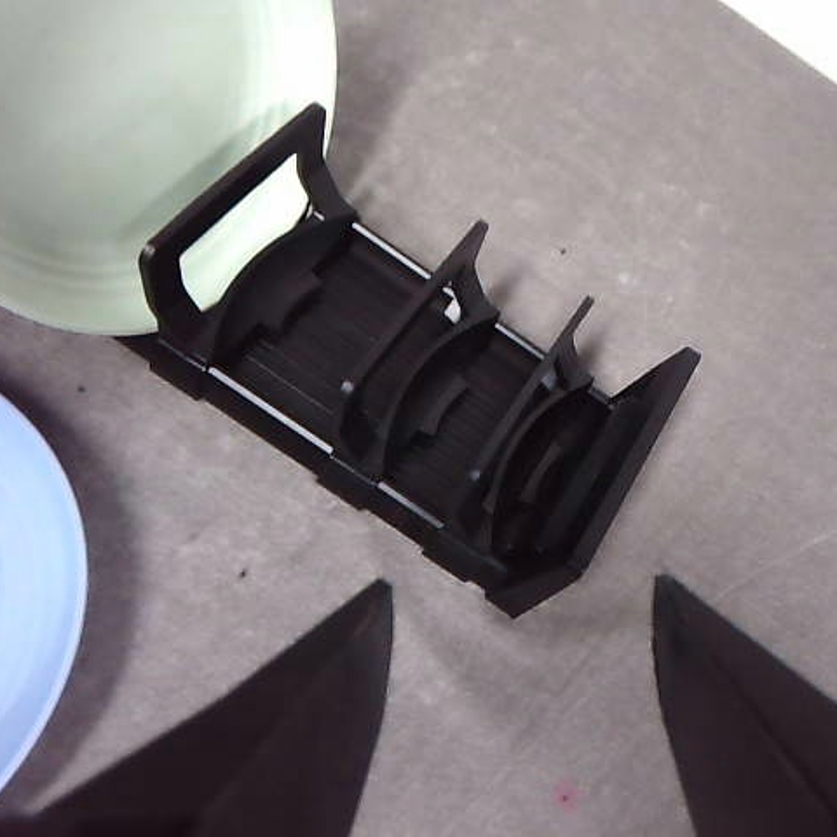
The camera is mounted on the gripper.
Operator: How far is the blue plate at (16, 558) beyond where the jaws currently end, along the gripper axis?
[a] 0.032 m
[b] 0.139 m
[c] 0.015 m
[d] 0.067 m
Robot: [b] 0.139 m
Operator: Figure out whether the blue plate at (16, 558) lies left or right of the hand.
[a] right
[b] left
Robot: [b] left
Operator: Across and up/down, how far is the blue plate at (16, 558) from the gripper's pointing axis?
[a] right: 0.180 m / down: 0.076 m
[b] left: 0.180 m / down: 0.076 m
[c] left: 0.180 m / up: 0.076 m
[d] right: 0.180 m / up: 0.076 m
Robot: [b] left: 0.180 m / down: 0.076 m
